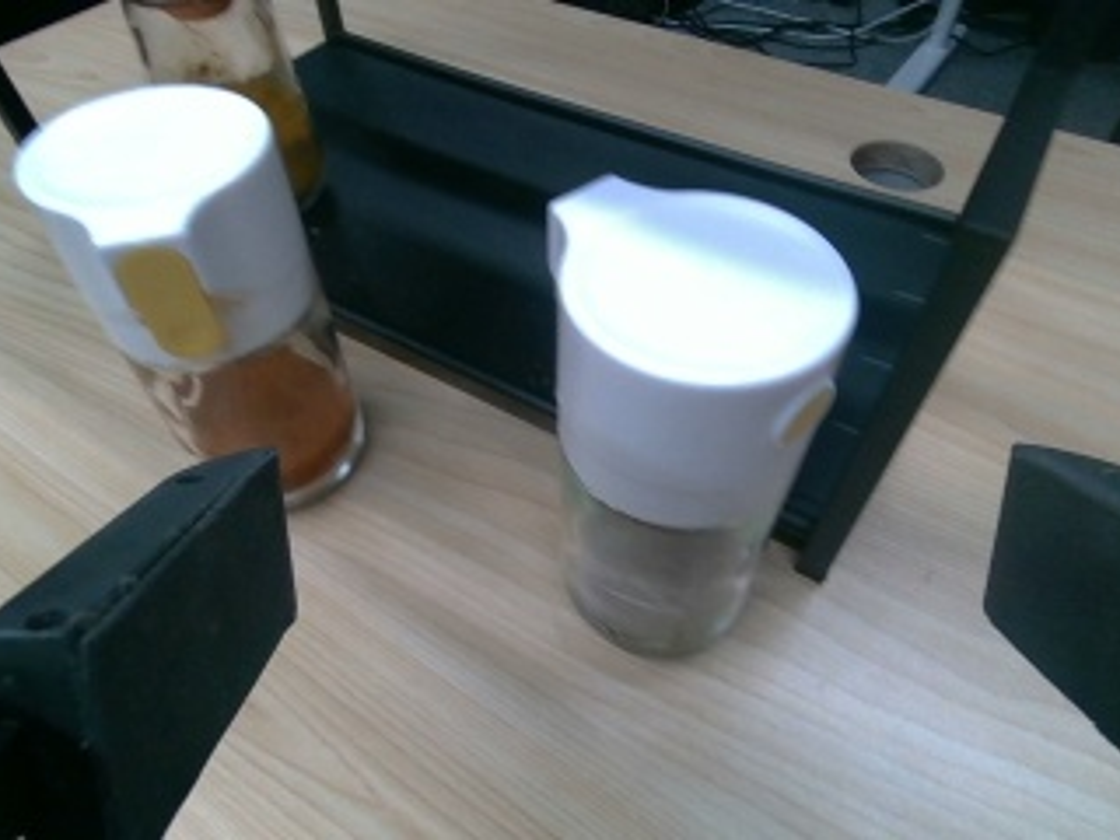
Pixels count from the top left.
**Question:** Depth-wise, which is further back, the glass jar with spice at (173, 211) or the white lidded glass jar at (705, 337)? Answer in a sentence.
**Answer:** For the glass jar with spice at (173, 211) versus the white lidded glass jar at (705, 337), the deeper object is the glass jar with spice.

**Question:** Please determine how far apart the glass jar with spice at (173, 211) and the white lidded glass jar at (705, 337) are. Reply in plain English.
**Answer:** Straight-line distance, the glass jar with spice at (173, 211) to the white lidded glass jar at (705, 337): 11.9 centimetres.

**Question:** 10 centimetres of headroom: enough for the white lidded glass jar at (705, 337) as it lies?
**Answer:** no

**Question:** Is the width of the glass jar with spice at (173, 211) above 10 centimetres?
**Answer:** no

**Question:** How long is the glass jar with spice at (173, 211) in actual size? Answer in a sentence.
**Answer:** In the real world, the longest dimension of the glass jar with spice at (173, 211) is about 13.1 centimetres.

